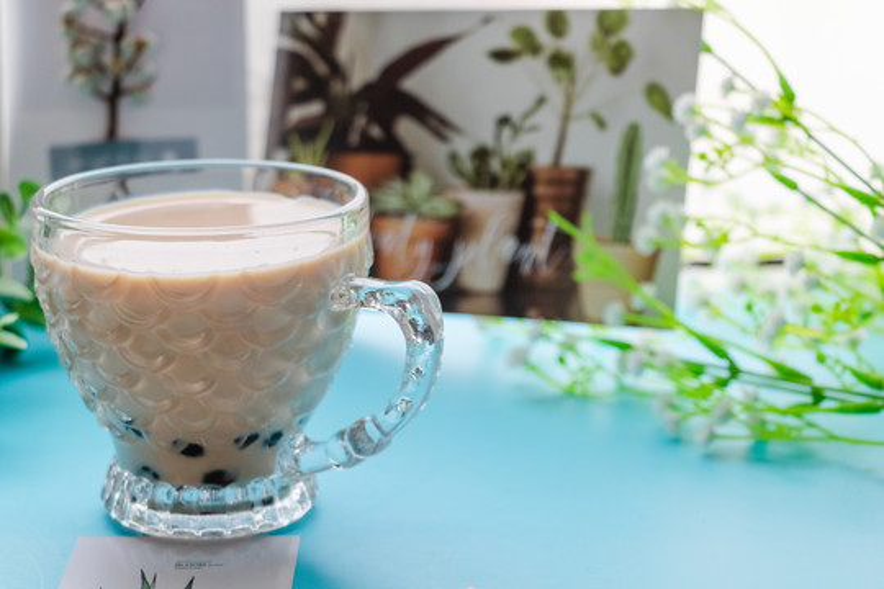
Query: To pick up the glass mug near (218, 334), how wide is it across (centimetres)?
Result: About 10.1cm, judging by the image.
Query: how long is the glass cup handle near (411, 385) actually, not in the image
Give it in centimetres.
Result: My estimate is 5.3cm.
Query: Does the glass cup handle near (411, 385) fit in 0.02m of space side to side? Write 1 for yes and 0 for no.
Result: 0
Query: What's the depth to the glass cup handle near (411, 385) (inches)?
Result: Close to 14.9in.
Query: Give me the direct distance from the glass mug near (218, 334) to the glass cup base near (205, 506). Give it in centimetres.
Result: I get 5.3cm.
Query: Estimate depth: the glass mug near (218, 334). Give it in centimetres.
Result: I'd say 36.6cm.
